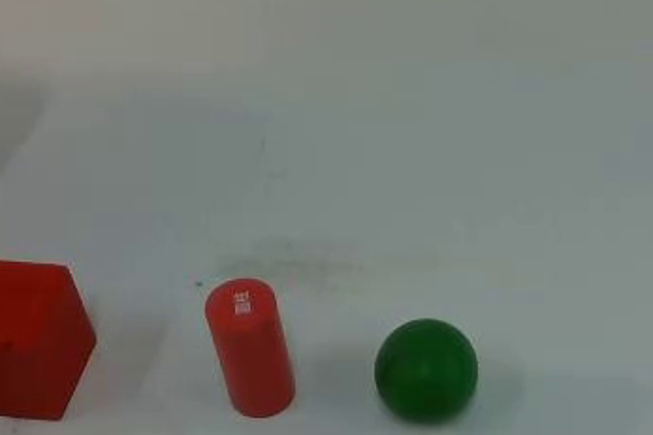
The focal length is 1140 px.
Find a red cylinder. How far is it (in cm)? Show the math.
Location: (253, 349)
Edge pixels: (219, 356), (286, 339)
Span in pixels = √((286 - 219)² + (356 - 339)²) = 69 px
True span ≈ 2.8 cm
Depth = focal length · true span / span in pixels = 1140 · 2.8 / 69 = 46.3 cm
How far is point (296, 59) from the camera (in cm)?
66.2
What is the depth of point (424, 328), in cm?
47.3
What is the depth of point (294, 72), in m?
0.654
